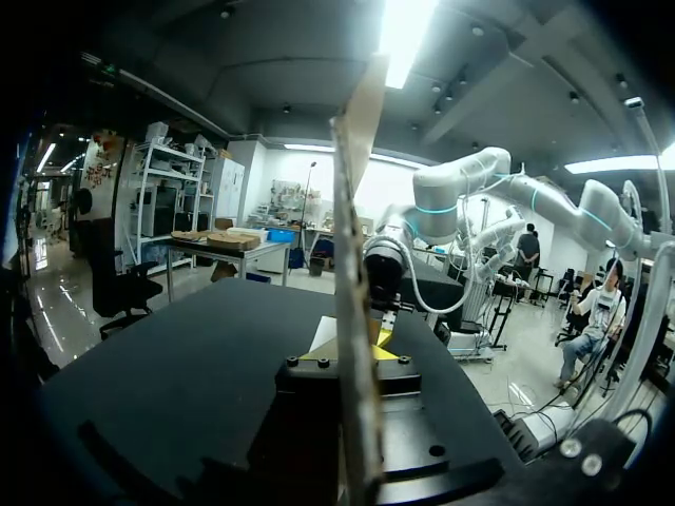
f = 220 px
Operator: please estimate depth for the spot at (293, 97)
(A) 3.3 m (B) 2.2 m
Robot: (A)
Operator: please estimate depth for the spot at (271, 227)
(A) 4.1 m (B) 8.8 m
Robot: (A)
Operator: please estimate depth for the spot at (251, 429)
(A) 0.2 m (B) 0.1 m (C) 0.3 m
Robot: (A)
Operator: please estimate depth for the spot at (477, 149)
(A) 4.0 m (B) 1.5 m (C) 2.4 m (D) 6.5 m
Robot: (A)
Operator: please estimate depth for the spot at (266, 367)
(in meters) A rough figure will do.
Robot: 0.3 m
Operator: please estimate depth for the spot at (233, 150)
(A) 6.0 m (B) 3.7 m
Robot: (B)
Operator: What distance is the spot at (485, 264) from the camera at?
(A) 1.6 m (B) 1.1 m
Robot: (A)
